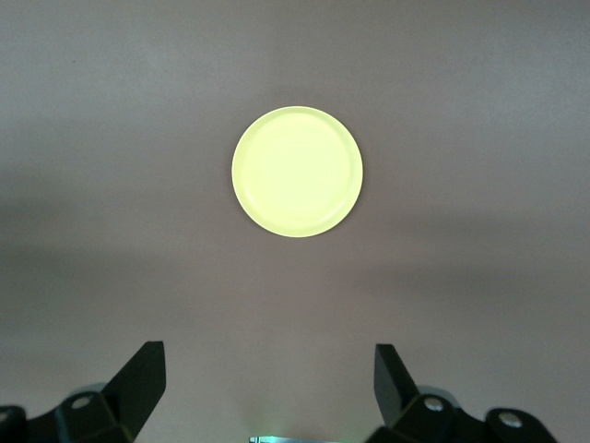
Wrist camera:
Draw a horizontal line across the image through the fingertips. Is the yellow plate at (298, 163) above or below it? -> above
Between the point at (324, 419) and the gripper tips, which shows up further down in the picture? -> the point at (324, 419)
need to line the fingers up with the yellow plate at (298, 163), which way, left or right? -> right
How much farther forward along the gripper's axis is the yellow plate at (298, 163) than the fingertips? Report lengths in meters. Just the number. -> 0.367
